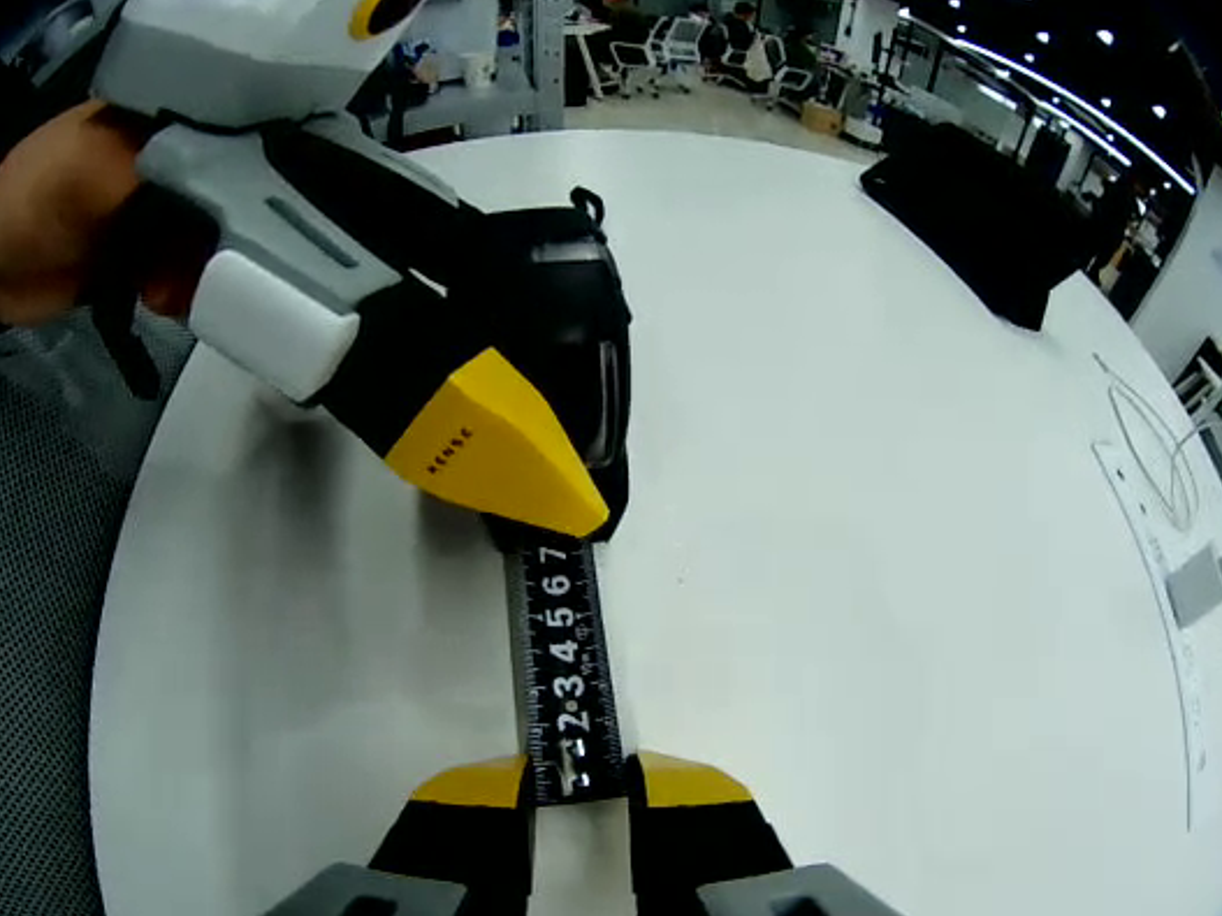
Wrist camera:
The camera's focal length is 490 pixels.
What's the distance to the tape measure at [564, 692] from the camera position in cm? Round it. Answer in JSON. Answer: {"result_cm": 12}
